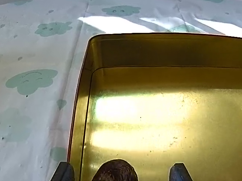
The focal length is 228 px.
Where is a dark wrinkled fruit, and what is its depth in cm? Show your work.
Location: (114, 177)
Opposite edges: (93, 176), (137, 176)
Size in the image = 137 - 93 = 44 px
Real size: about 3.3 cm
Distance from the camera = focal length * real size / size in the image = 228 * 3.3 / 44 = 17.1 cm
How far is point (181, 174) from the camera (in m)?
0.105
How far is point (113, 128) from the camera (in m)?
0.221
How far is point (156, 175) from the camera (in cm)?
18.9
